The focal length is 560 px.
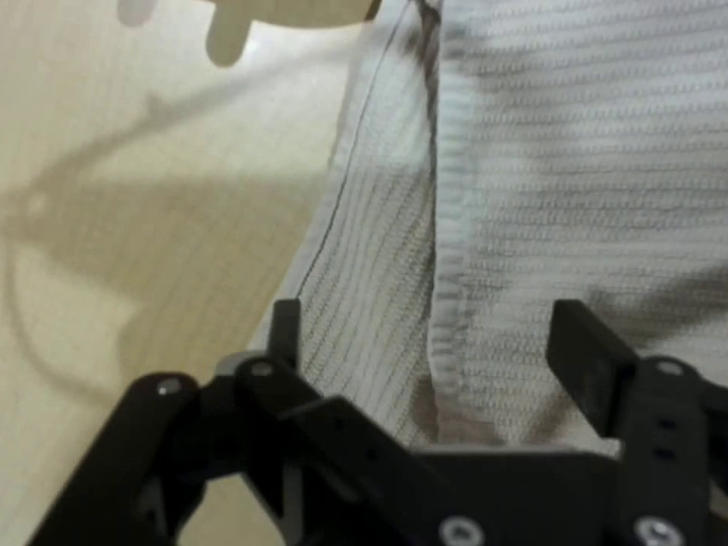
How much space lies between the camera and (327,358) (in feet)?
0.737

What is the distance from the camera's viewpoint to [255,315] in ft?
0.806

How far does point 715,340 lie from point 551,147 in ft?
0.278

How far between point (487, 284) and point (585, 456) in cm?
11.8

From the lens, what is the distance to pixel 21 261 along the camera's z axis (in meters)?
0.281

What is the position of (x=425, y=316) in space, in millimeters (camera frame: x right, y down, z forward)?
(24, 17, 221)

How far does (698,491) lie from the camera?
0.081m

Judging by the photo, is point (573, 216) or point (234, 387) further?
point (573, 216)

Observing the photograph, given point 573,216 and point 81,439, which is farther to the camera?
point 81,439

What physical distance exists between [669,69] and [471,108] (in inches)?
2.55

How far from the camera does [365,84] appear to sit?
8.60 inches

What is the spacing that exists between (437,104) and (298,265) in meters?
0.085

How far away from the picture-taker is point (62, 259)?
0.896 feet

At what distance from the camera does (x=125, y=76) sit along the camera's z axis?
259 millimetres

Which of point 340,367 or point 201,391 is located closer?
point 201,391

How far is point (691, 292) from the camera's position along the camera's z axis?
0.195 meters

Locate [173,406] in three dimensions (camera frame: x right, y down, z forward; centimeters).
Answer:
(-3.6, 2.5, 10.4)
